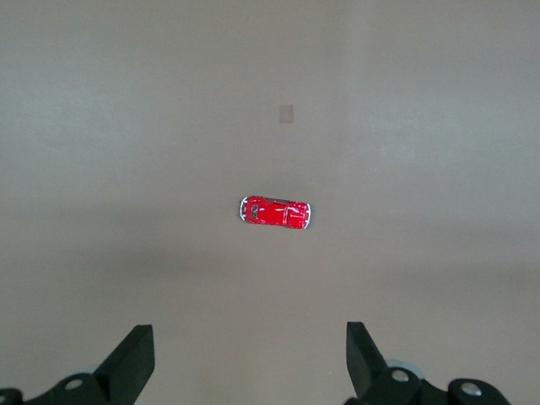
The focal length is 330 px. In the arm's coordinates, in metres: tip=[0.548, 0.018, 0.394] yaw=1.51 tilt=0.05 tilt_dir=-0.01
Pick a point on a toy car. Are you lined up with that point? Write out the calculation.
Toy car: pixel (257, 210)
Spot straight below the gripper: (265, 212)
Gap right in the picture ≈ -0.013 m
Gap up in the picture ≈ 0.003 m
Picture right, in the arm's axes = (cos(yaw), sin(yaw)) = (cos(1.51), sin(1.51)) = (0.061, 0.998)
Picture up, in the arm's axes = (-sin(yaw), cos(yaw)) = (-0.998, 0.061)
Move = gap right * picture right + gap up * picture up = -0.013 * (0.061, 0.998) + 0.003 * (-0.998, 0.061) = (-0.004, -0.013) m
Target = tip + move = (0.548, 0.018) + (-0.004, -0.013) = (0.544, 0.005) m
Distance to move = sqrt((-0.004)^2 + (-0.013)^2) = 0.014 m
Lined up (within 0.02 m)? 0.014 < 0.02, so yes
